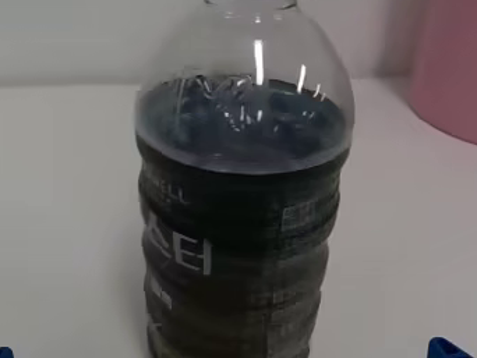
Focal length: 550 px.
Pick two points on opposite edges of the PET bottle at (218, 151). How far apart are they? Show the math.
Physical size ~ 6.4 cm
Edges: (138, 151), (349, 151)
Size in the image = 349 - 138 = 211 px
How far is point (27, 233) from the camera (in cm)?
31.0
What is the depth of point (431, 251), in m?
0.310
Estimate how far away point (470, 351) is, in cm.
24.7
